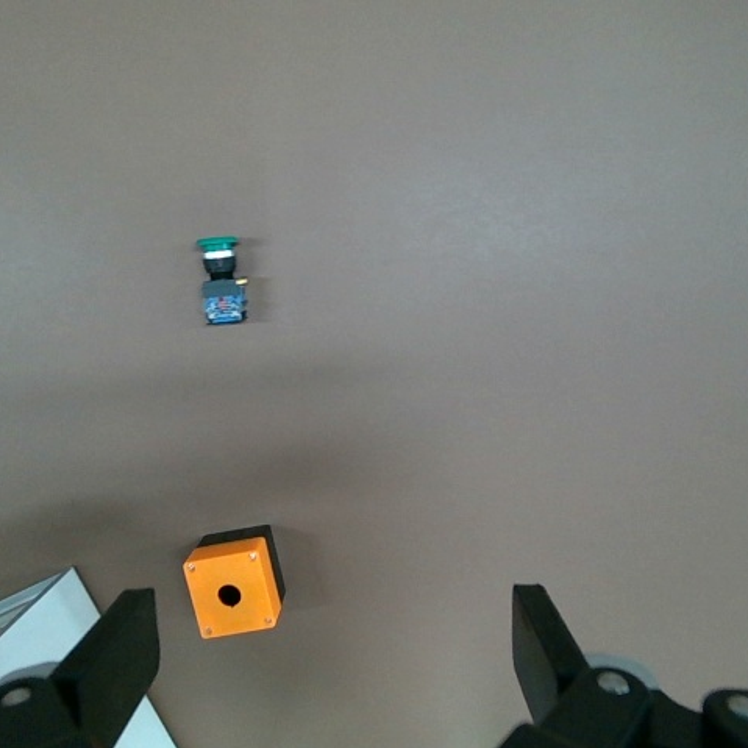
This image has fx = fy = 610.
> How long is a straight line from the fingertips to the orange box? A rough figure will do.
443 millimeters
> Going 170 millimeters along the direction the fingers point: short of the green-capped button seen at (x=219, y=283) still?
yes
